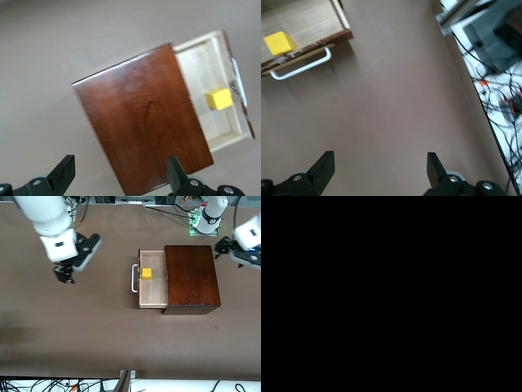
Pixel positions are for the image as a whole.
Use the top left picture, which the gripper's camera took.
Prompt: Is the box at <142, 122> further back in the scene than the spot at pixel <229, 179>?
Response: No.

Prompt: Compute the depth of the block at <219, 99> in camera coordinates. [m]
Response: 0.448 m.

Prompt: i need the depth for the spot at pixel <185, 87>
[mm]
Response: 389 mm.

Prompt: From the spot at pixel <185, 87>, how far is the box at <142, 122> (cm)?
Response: 13.7 cm.

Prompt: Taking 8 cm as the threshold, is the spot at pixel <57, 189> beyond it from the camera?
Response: Yes.

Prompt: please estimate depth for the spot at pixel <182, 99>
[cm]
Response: 39.3 cm.

